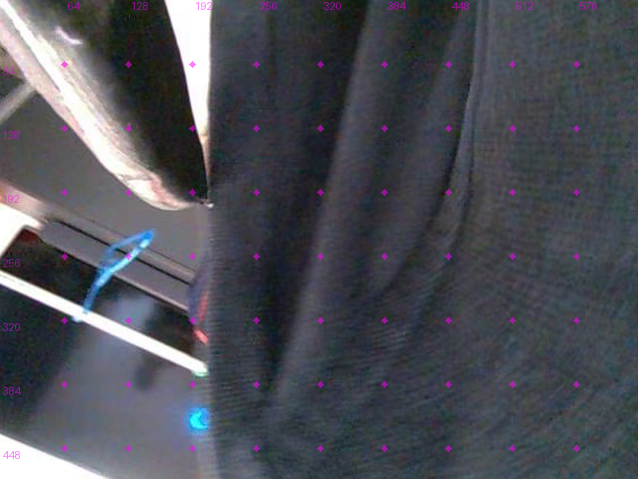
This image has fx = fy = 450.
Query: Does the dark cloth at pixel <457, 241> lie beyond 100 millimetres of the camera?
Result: No.
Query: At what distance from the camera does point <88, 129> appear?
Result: 71 millimetres, roughly.
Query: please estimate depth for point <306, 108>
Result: Close to 94 millimetres.
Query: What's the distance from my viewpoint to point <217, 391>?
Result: Roughly 70 millimetres.
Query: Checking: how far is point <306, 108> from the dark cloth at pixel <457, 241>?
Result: That's roughly 44 millimetres.
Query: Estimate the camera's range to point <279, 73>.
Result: Around 95 millimetres.
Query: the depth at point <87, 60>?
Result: Maybe 58 millimetres.
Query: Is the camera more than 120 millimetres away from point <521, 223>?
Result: No.
